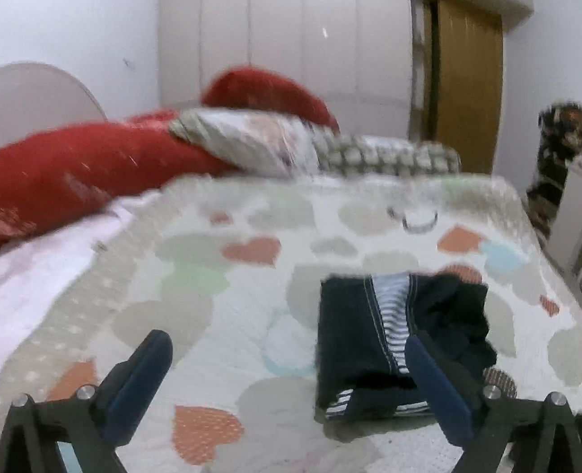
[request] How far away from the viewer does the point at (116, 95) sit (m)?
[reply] 1.501 m
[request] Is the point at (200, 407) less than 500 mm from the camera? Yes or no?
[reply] yes
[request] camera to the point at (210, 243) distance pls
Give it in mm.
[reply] 428 mm
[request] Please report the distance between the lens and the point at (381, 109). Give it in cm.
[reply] 190.0 cm
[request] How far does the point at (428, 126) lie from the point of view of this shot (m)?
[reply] 2.398 m
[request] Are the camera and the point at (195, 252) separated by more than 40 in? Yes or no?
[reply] no
